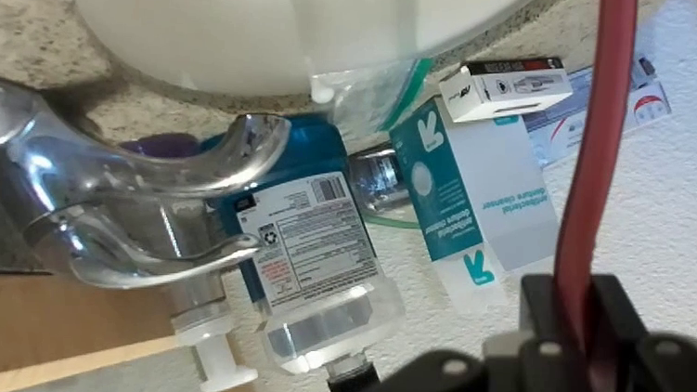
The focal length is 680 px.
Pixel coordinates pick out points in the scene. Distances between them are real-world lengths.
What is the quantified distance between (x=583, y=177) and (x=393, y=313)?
453 millimetres

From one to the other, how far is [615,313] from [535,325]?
0.018 metres

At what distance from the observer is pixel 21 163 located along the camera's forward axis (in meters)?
0.389

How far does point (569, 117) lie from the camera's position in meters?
0.778

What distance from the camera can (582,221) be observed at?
0.150 metres

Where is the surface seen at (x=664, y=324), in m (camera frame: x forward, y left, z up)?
(0.827, -0.408, -0.165)

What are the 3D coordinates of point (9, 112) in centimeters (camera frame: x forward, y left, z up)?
(37.8, 17.0, 4.1)

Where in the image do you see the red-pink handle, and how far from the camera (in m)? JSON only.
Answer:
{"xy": [603, 81], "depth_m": 0.150}

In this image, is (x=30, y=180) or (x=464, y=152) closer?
(x=30, y=180)

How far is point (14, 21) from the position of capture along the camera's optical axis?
0.324 meters

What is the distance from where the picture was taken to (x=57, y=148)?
15.45 inches

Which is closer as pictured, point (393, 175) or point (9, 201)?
point (9, 201)

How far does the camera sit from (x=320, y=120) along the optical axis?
612 mm

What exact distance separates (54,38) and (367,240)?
31.4 cm

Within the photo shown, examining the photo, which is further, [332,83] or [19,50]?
[332,83]

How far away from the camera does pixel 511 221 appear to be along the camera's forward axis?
0.685 meters

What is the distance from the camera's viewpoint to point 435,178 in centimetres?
71.2

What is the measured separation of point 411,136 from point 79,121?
371 mm
